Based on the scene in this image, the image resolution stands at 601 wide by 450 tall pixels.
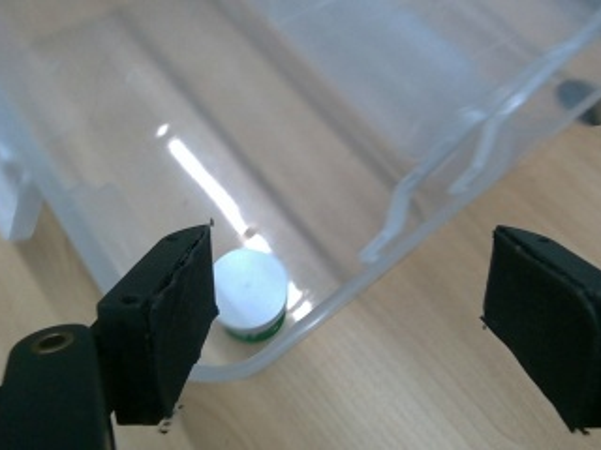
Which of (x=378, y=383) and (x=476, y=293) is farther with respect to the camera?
(x=476, y=293)

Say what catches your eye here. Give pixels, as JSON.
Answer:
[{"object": "white container", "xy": [252, 289]}, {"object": "clear wall", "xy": [442, 177]}]

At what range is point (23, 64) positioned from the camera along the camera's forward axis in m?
0.315

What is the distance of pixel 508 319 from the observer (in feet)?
0.297

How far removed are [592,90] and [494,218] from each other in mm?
172

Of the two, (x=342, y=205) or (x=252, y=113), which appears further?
(x=252, y=113)

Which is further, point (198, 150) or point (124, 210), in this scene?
point (198, 150)

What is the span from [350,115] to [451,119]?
0.269 feet

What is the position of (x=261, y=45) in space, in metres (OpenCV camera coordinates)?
(-0.031, -0.148, 0.337)

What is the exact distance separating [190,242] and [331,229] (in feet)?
0.618

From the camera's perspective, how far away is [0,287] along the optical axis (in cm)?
24.6

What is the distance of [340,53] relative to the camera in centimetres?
34.0

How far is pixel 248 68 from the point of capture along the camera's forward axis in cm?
32.6

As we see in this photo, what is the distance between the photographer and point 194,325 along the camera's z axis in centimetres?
8.7

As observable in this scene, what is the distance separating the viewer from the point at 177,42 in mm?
332

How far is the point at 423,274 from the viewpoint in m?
0.265

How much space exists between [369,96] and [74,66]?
228 mm

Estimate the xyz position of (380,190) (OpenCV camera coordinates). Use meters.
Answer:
(0.057, -0.025, 0.288)
